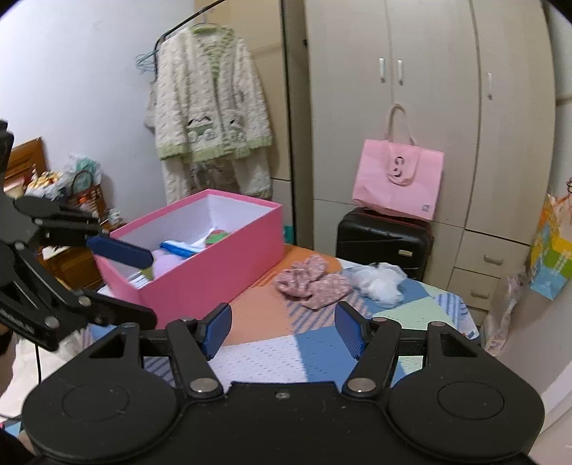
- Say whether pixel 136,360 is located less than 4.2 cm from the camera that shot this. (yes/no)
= No
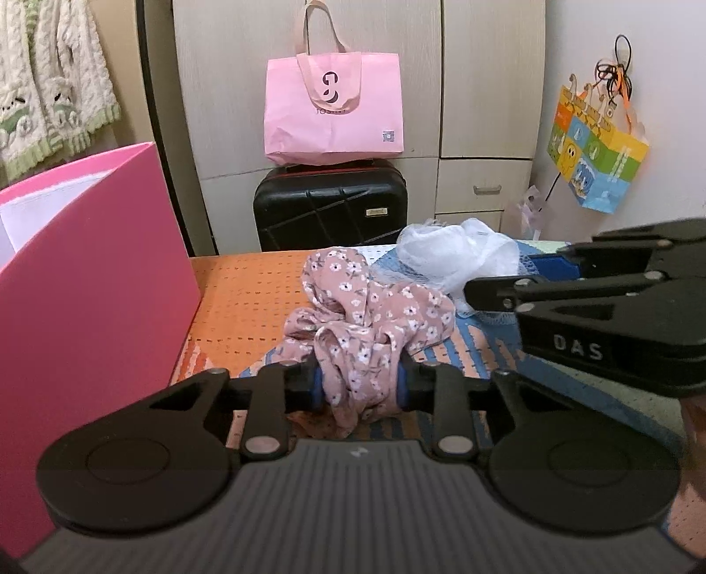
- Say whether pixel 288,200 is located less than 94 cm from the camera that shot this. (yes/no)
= Yes
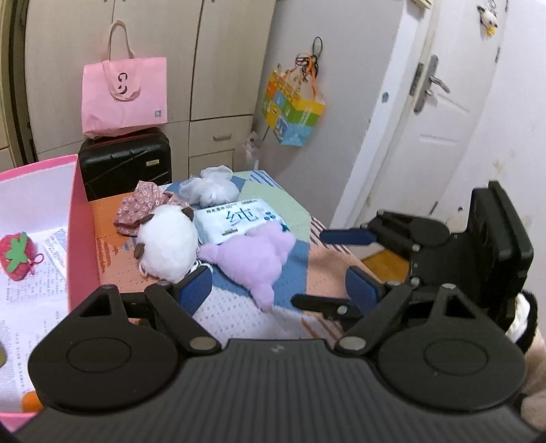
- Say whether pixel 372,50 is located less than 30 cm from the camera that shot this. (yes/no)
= No
